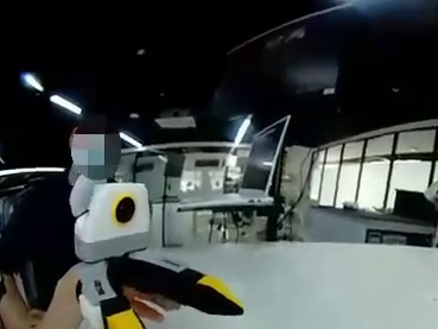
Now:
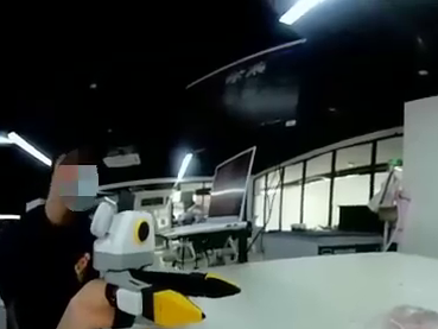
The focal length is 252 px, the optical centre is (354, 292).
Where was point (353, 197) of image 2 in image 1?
[411, 183]
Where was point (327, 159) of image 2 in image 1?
[388, 141]
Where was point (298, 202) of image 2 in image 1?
[355, 180]
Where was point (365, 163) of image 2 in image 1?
[427, 149]
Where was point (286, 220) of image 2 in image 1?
[341, 196]
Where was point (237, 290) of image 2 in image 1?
moved
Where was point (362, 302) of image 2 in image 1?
[374, 322]
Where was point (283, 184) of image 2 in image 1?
[342, 160]
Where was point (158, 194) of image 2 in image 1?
[213, 156]
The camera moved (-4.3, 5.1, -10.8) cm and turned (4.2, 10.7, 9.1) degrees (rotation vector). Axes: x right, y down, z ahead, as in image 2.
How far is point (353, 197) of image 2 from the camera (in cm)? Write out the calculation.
In image 1: (411, 183)
Lens distortion: too large to triangulate
Estimated depth ≈ 433.9 cm
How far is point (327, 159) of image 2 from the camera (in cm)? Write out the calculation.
In image 1: (388, 141)
Lens distortion: too large to triangulate
Estimated depth ≈ 461.6 cm
